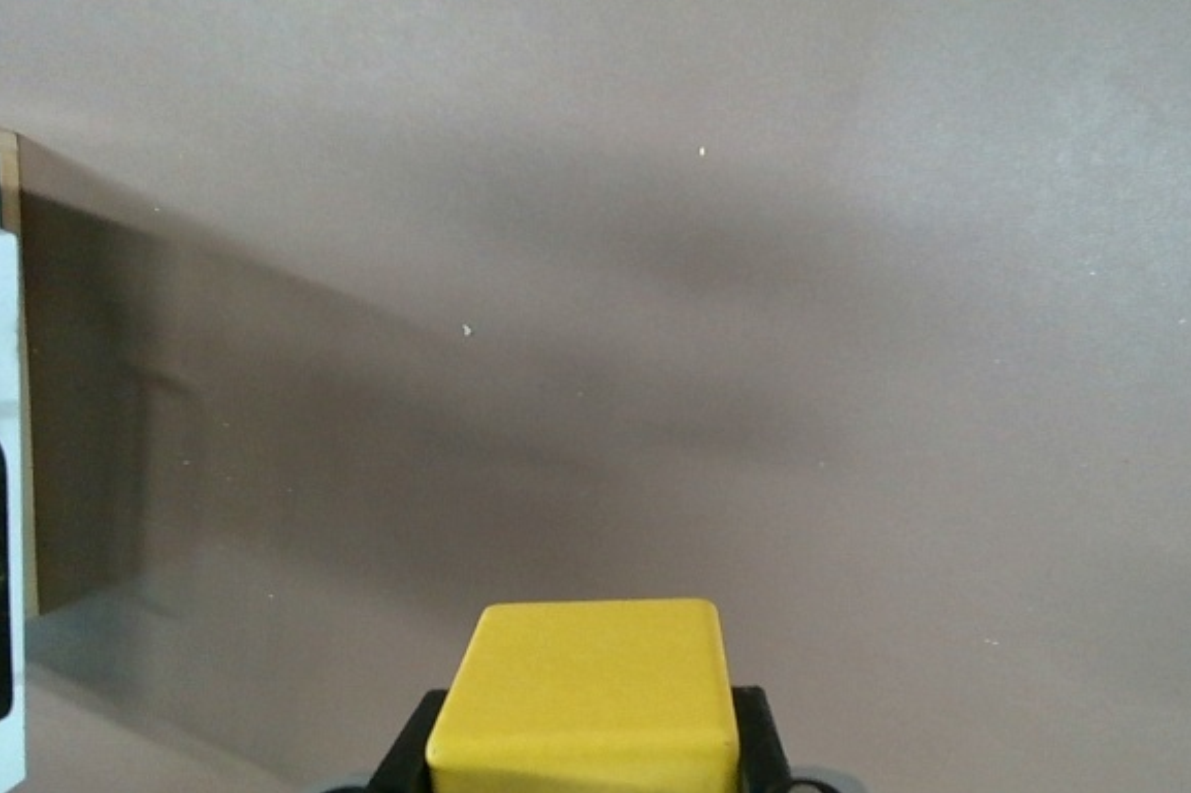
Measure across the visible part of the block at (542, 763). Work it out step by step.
Physical span ≈ 4.8 cm
Edges: (430, 763), (735, 763)
Apparent span = 735 - 430 = 305 px
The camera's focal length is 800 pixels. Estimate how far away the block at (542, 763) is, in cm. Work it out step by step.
Depth = focal length × physical span / apparent span = 800 × 4.8 / 305 = 12.6 cm
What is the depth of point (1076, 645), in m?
0.37
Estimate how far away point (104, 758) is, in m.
0.62
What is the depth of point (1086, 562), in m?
0.35
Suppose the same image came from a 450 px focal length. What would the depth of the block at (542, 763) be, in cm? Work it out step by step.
Depth = focal length × physical span / apparent span = 450 × 4.8 / 305 = 7.1 cm
